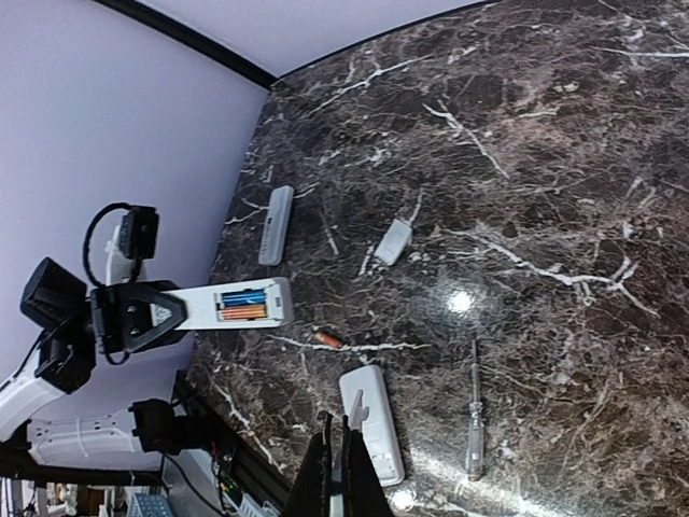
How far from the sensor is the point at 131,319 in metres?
0.30

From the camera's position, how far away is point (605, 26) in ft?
0.90

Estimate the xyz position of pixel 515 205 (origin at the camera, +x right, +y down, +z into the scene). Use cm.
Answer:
(17.6, -5.2, 32.7)

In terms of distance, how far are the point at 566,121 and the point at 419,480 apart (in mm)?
390

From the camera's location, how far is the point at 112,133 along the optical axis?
0.62 m

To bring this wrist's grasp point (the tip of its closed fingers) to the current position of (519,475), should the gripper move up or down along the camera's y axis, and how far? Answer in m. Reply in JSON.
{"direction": "down", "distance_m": 0.136}

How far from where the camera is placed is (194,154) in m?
0.74

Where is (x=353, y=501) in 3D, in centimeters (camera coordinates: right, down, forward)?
(0.4, 4.7, 6.1)

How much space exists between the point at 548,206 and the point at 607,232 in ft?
0.21

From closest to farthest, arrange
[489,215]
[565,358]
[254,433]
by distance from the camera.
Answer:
[565,358] < [489,215] < [254,433]

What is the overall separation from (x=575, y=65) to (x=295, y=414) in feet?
1.79

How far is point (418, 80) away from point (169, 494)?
3.168 ft

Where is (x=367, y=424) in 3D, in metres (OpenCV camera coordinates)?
(0.035, 0.175, 0.364)

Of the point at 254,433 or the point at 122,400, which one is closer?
the point at 254,433

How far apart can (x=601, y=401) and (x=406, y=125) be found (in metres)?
0.39

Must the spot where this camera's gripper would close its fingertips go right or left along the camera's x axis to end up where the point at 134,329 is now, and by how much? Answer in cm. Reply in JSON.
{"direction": "left", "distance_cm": 18.4}

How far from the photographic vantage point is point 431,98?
0.44 meters

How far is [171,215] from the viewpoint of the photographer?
0.72m

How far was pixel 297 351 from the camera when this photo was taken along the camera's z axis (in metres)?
0.49

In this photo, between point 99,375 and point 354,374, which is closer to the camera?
point 354,374

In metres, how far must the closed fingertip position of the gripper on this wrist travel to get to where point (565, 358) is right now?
0.26

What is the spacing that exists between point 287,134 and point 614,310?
601mm

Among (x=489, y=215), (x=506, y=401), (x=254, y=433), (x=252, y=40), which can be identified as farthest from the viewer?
(x=252, y=40)

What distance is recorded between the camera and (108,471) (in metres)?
0.64

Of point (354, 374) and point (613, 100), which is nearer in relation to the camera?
point (613, 100)

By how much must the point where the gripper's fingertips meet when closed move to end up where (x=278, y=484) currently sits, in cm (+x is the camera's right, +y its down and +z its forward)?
(-8.0, 26.8, 36.1)

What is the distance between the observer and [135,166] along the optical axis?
25.96 inches
